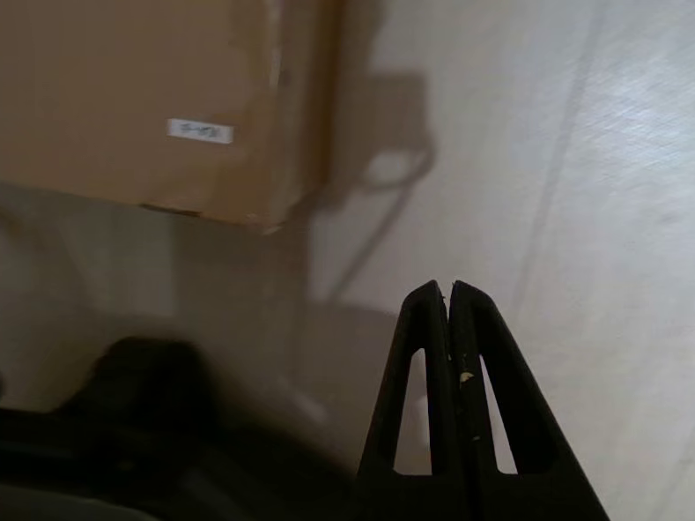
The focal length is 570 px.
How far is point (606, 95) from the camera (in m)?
0.447
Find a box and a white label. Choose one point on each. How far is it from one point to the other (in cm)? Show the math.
Box: at (140, 102), depth ≈ 35.9 cm
White label: at (199, 130), depth ≈ 36.0 cm
Offset across the image ≈ 4.1 cm
Depth offset = 36.0 - 35.9 = 0.1 cm
Distance = √(offset across the image² + depth offset²) = √(4.1² + 0.1²) = 4.1 cm
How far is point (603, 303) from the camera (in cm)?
52.3
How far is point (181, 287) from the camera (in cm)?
59.1
